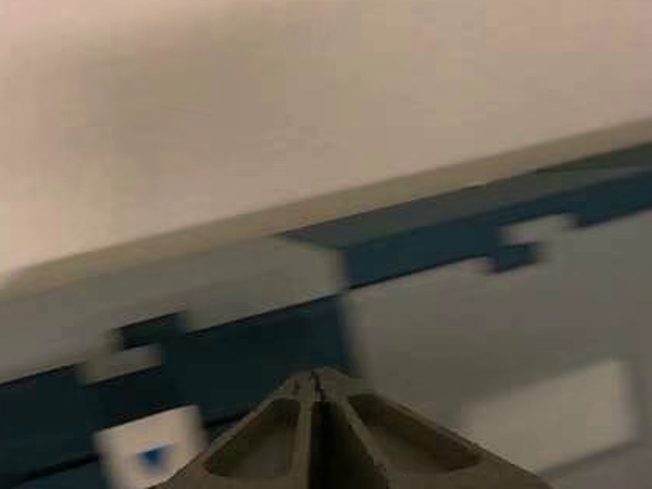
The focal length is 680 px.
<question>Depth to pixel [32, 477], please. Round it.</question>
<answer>0.14 m</answer>
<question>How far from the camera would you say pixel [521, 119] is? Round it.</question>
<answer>0.27 m</answer>
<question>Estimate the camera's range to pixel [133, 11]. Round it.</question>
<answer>0.23 m</answer>
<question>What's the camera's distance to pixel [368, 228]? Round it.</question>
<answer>0.18 m</answer>
